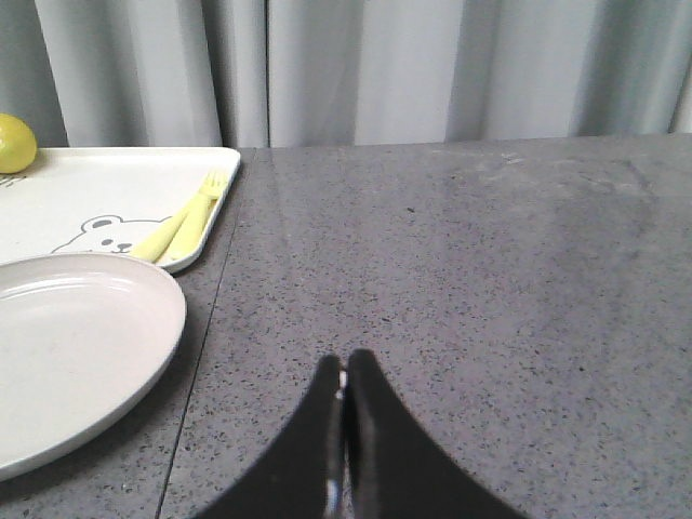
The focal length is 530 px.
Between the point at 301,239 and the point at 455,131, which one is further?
the point at 455,131

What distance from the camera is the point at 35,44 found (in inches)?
25.53

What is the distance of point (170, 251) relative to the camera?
44.3 cm

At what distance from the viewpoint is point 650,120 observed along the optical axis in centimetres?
71.2

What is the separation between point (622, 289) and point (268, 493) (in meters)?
0.40

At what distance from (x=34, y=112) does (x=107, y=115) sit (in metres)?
0.09

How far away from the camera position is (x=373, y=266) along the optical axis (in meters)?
0.44

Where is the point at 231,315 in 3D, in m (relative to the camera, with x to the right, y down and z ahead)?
(-0.079, 0.049, 0.382)

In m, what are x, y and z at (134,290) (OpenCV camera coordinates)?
(-0.151, 0.032, 0.388)

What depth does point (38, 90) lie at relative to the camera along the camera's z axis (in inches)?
26.41

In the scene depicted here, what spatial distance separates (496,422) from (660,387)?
10.6 centimetres

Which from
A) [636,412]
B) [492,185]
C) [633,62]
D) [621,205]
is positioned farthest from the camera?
[633,62]

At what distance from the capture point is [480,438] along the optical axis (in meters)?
0.29

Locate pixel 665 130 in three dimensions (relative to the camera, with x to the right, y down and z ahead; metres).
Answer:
(0.434, -0.157, 0.722)

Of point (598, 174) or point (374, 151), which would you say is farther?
point (374, 151)

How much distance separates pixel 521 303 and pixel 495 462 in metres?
0.15

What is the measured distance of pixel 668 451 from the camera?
0.28 metres

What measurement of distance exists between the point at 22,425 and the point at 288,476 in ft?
0.95

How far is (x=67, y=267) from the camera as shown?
1.325 ft

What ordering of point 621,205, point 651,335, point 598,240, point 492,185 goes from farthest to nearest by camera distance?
point 492,185
point 621,205
point 598,240
point 651,335

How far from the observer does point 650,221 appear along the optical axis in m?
0.50

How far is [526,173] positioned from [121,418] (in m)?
0.48
